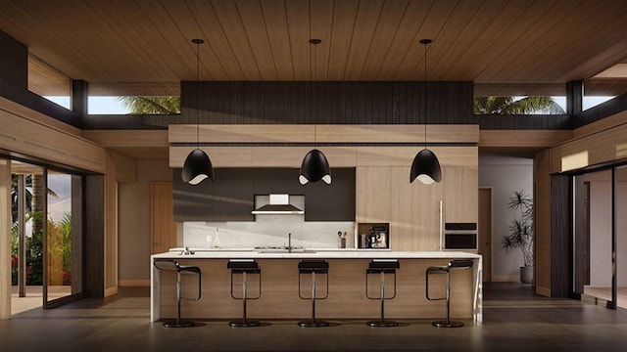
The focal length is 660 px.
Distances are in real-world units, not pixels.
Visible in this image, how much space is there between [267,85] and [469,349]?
5.56m

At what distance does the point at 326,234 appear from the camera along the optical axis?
1069 cm

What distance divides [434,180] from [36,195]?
5.74 meters

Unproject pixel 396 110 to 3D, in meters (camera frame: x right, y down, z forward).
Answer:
(1.32, -1.04, 10.48)

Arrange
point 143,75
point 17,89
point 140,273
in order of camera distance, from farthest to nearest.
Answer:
point 140,273 > point 143,75 > point 17,89

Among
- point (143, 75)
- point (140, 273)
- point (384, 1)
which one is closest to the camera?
point (384, 1)

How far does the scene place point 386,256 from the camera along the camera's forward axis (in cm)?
823

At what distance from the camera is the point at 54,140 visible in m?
8.85

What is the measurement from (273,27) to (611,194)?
5.70m

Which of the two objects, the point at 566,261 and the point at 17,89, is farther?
the point at 566,261

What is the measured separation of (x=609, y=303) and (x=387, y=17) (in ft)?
18.2

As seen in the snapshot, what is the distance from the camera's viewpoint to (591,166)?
382 inches

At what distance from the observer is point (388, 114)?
34.4 ft

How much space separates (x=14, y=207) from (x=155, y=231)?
350 centimetres

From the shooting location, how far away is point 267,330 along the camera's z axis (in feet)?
25.3

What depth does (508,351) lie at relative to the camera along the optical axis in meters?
6.48

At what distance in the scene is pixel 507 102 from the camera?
11.5 m

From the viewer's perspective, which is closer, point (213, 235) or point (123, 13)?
point (123, 13)

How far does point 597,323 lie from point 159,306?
5.52 m

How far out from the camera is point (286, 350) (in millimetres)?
6496

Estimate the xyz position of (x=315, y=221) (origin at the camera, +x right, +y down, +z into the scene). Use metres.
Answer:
(0.04, 0.73, 10.57)

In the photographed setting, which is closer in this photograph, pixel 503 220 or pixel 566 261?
pixel 566 261

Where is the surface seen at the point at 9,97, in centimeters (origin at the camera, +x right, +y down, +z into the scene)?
(-387, -100, 839)
